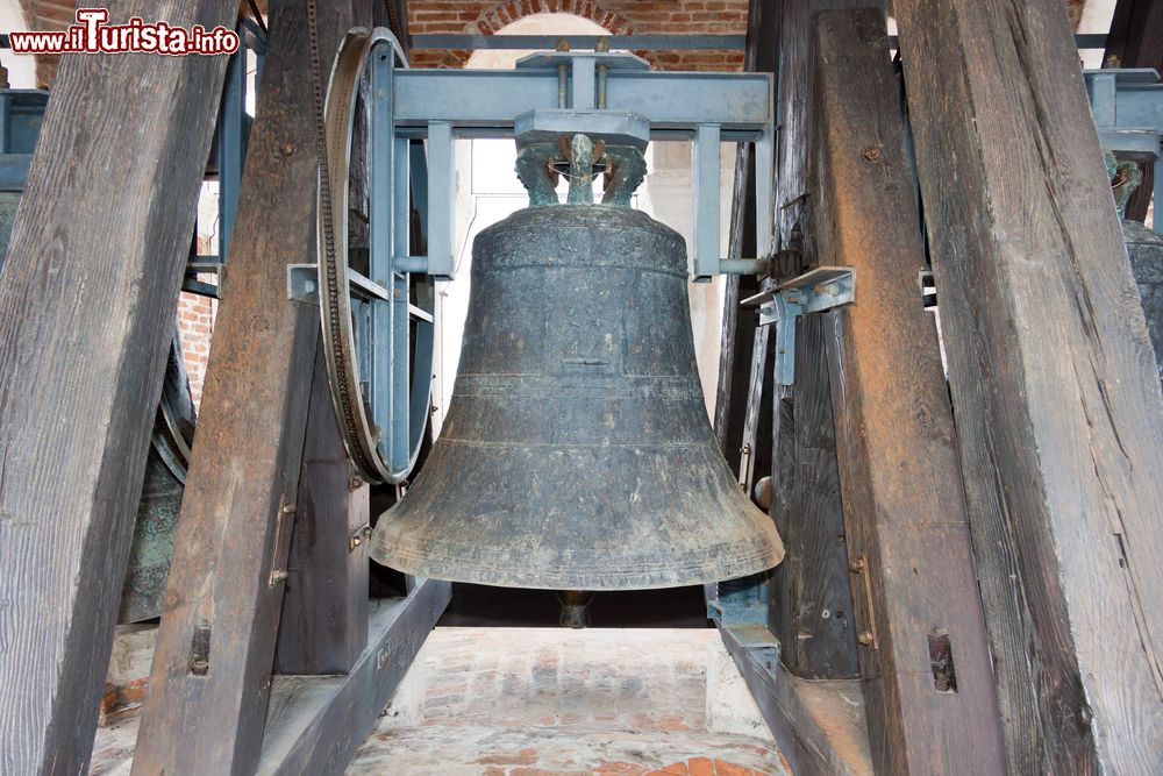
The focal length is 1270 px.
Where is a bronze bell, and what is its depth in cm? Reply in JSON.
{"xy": [577, 421], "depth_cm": 342.4}
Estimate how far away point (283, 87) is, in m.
4.023
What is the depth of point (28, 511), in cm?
290.3
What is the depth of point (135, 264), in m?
3.049
